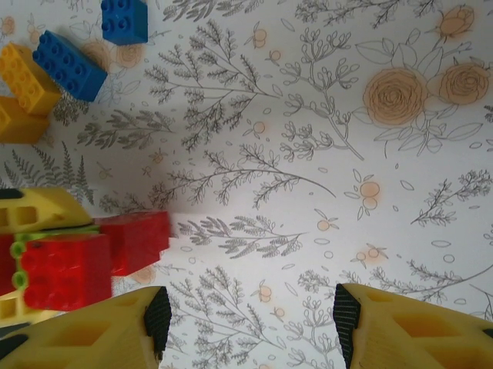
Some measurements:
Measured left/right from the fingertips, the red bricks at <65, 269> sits 0.08 meters left.
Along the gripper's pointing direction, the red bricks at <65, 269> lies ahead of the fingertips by 0.04 meters.
